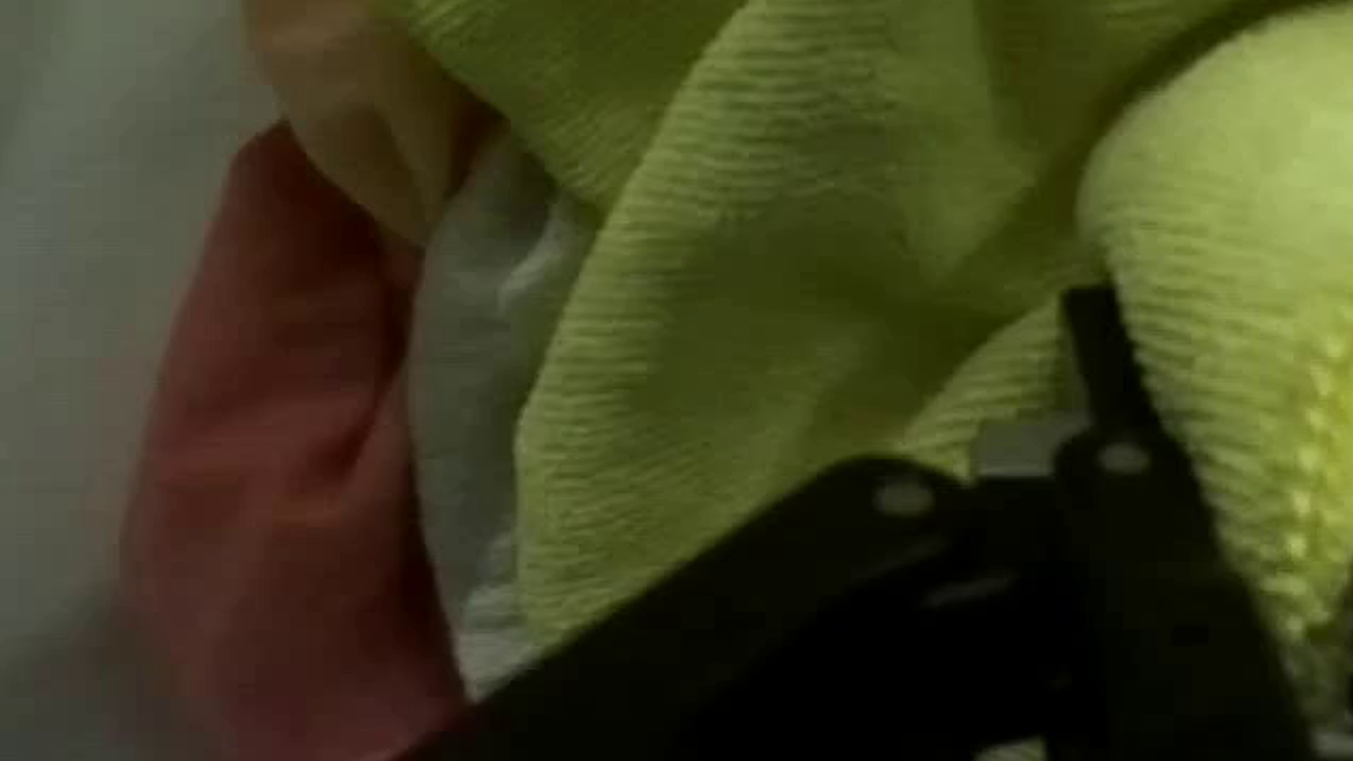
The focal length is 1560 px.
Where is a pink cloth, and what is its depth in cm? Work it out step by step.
Pixel: (275, 560)
Edge pixels: (135, 480), (410, 451)
Apparent span = sqrt((410 - 135)^2 + (480 - 451)^2) = 277 px
Real span: about 4.0 cm
Depth = focal length * real span / apparent span = 1560 * 4.0 / 277 = 22.5 cm
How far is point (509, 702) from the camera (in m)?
0.097
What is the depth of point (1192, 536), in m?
0.114
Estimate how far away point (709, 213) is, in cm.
16.3
